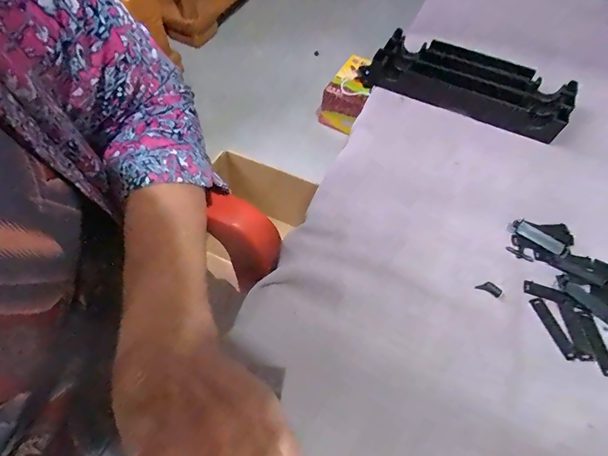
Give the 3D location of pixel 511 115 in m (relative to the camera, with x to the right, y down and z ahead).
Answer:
(0.215, -0.117, 0.388)

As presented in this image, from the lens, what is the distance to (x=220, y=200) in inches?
13.51

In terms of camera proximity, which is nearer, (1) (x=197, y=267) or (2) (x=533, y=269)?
(1) (x=197, y=267)

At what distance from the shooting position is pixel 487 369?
24.9cm

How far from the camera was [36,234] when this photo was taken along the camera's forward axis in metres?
0.185

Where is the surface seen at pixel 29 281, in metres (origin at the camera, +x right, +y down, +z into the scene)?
(-0.135, 0.026, 0.184)

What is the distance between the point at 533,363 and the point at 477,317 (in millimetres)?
44

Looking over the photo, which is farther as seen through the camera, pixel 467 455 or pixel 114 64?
pixel 114 64

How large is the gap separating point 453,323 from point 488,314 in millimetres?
31

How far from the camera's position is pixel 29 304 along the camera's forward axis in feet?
0.608

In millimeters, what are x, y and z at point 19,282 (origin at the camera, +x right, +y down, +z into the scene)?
(-135, 26, 178)

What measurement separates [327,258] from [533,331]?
0.158m

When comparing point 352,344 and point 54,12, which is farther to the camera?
point 352,344

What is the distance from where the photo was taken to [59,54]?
21.6 cm

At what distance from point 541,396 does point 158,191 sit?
291mm

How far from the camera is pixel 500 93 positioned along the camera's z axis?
15.03 inches

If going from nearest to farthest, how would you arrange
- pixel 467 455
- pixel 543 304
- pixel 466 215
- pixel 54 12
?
pixel 54 12
pixel 467 455
pixel 543 304
pixel 466 215

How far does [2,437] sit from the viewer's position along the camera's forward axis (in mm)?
193

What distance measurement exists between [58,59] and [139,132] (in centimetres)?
7.3

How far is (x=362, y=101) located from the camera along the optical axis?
3.301ft

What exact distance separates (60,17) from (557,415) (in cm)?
38.1

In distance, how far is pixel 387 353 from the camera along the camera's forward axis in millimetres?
253

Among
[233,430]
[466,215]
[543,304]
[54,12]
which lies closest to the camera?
[233,430]
